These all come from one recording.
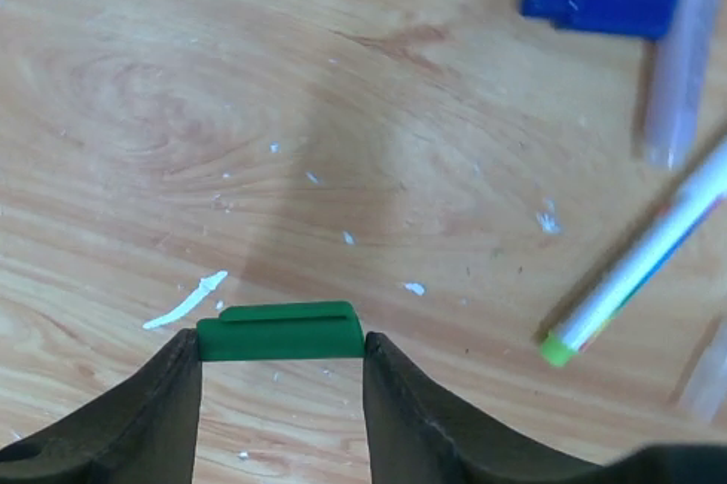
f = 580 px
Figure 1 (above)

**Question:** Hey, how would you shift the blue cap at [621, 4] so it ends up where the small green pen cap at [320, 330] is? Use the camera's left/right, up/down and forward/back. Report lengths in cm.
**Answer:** 7.1 centimetres left, 7.7 centimetres down and 0.1 centimetres forward

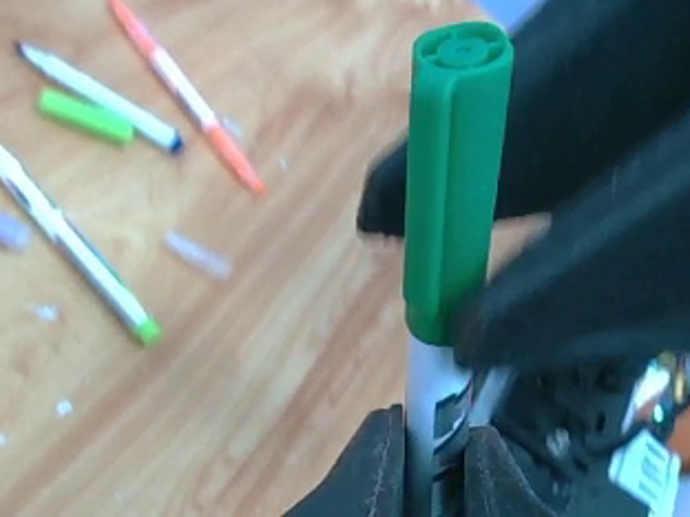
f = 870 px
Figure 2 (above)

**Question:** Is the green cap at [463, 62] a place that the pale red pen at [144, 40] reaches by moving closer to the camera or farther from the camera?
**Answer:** Closer

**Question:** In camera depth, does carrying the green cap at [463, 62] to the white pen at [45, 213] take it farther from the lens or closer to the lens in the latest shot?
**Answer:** Farther

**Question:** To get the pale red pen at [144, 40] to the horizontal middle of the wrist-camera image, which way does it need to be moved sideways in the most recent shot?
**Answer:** Right

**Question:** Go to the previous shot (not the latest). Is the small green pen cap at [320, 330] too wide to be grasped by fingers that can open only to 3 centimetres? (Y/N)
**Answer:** N

